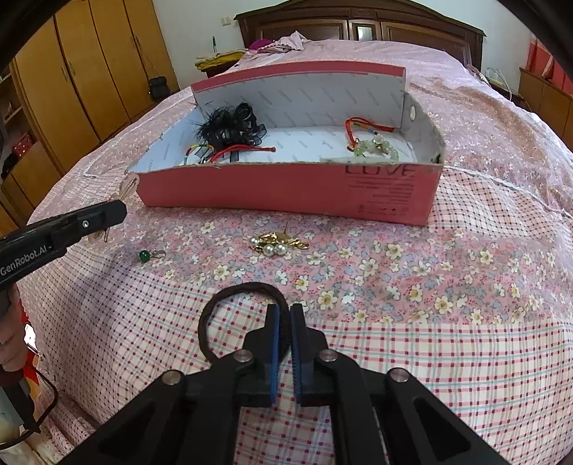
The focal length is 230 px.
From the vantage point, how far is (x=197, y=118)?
11.22 inches

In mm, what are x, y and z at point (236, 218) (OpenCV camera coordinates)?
(-38, -11, 177)

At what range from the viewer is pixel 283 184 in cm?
15.0

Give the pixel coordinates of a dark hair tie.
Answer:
(240, 319)

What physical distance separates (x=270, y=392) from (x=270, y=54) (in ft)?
5.364

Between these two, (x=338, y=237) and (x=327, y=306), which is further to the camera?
(x=338, y=237)

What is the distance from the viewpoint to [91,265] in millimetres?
173

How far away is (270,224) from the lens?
169 millimetres

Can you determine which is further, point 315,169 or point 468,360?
point 315,169

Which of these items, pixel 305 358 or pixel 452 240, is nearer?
pixel 305 358

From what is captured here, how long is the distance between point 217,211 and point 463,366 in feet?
0.651

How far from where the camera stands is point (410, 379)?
0.189 ft

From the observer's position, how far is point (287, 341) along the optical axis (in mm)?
106

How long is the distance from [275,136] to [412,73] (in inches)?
26.06

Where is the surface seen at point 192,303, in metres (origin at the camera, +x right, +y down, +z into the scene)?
(-0.059, 0.043, 0.132)

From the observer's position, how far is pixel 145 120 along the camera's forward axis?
22.96 inches

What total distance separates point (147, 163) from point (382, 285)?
253mm

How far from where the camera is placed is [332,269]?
5.33 inches

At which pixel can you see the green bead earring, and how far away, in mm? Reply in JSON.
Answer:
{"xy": [145, 256], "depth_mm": 167}

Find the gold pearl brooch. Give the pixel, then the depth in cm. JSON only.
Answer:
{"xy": [278, 243], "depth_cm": 15.5}
